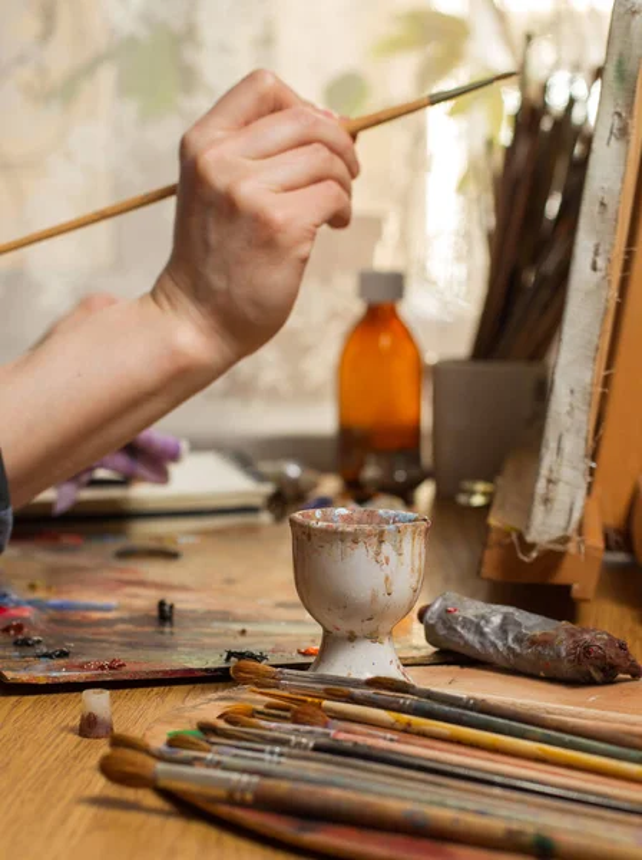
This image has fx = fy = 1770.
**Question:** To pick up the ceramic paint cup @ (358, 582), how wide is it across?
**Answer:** 5.0 centimetres

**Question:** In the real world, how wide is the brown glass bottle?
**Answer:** 5.5 centimetres

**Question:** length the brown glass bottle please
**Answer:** 15.0 centimetres

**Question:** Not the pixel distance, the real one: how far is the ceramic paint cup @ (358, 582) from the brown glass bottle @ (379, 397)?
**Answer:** 53.1 centimetres

